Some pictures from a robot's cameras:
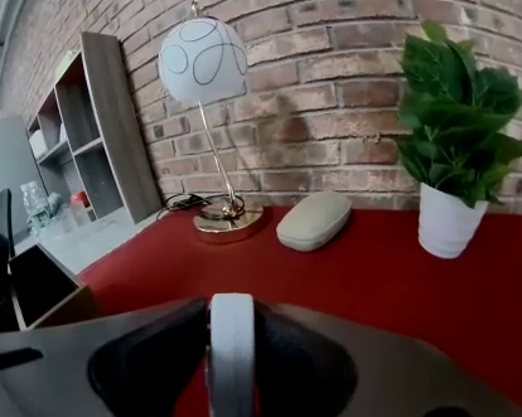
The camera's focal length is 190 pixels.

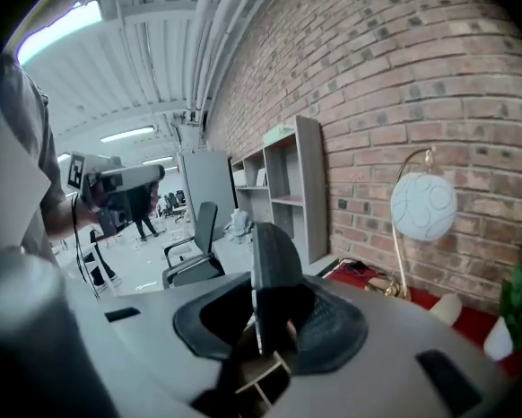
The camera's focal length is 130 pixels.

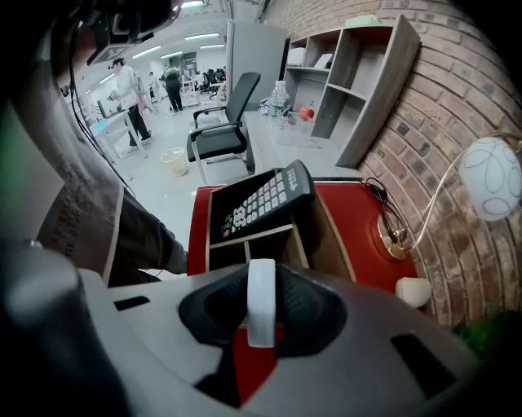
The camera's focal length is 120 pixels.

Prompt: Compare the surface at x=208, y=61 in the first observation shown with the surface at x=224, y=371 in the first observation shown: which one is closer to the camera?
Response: The surface at x=224, y=371 in the first observation shown

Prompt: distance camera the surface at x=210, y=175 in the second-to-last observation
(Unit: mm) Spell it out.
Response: One thousand four hundred ninety-three millimetres

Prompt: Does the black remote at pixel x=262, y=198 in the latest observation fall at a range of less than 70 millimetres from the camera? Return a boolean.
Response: False

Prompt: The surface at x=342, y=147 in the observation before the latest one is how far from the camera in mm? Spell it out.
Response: Four hundred thirty-two millimetres

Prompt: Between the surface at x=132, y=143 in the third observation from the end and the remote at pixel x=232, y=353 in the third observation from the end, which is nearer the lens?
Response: The remote at pixel x=232, y=353 in the third observation from the end

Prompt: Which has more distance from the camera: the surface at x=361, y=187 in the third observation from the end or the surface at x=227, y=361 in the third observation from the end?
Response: The surface at x=361, y=187 in the third observation from the end

